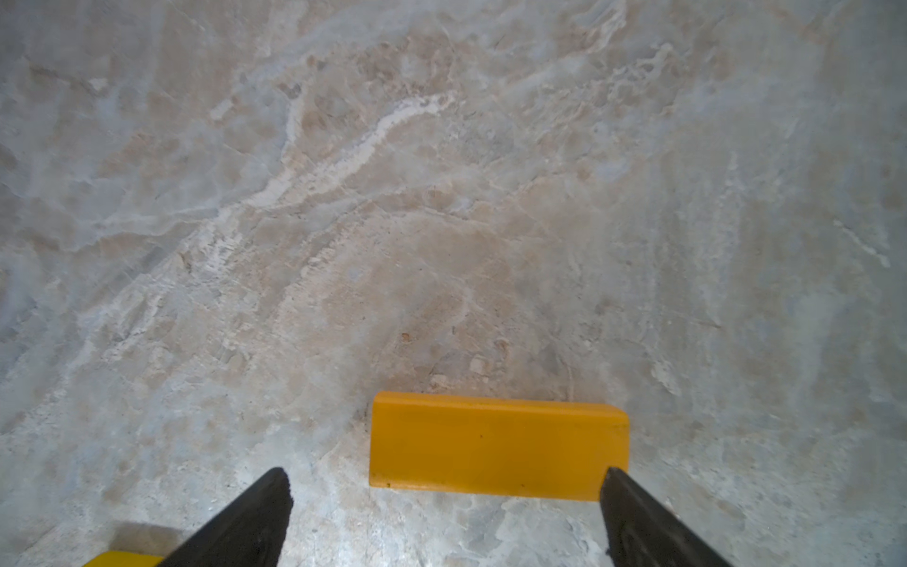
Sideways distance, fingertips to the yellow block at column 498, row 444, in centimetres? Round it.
2 cm to the right.

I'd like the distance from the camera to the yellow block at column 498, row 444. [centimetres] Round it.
The yellow block at column 498, row 444 sits about 11 cm away.

